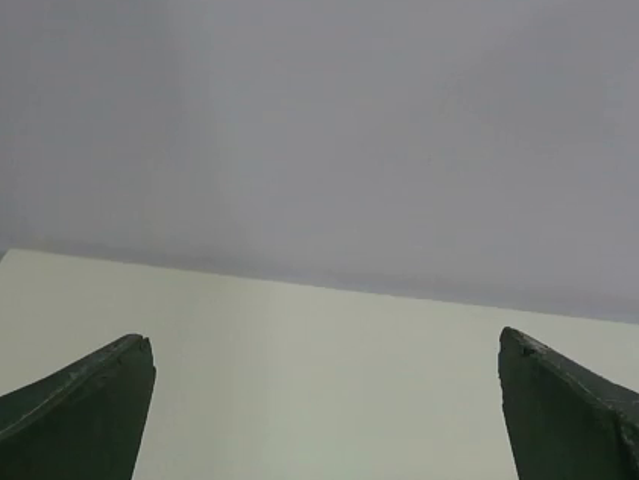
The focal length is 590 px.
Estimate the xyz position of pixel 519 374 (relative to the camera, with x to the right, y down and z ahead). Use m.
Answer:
(0.044, 0.030, 0.129)

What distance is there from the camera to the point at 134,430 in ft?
0.43

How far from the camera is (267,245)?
0.78 metres

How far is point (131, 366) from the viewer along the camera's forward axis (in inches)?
5.13

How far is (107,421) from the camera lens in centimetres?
11.6

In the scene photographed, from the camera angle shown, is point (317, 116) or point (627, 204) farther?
point (627, 204)

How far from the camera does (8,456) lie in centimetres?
8.1

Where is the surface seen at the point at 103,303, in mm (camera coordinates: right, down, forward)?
(-245, 72, 668)

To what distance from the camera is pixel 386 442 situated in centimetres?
55.2

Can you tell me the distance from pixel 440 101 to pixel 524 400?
2.032 ft

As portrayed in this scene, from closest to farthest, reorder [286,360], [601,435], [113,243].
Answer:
1. [601,435]
2. [286,360]
3. [113,243]

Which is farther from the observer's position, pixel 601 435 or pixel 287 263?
pixel 287 263

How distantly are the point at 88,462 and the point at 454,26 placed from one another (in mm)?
651

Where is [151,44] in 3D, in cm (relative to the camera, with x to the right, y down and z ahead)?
(-18.4, -21.2, 65.5)

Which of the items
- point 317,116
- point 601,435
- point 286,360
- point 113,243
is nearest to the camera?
point 601,435

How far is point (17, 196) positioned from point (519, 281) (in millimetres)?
673

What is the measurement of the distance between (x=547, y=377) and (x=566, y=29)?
0.66 m

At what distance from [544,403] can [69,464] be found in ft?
0.29

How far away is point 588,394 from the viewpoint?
98mm

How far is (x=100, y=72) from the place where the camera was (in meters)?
0.67

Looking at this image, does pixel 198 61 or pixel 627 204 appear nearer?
pixel 198 61

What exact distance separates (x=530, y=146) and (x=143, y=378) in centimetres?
68.8

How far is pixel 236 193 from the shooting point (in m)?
0.74
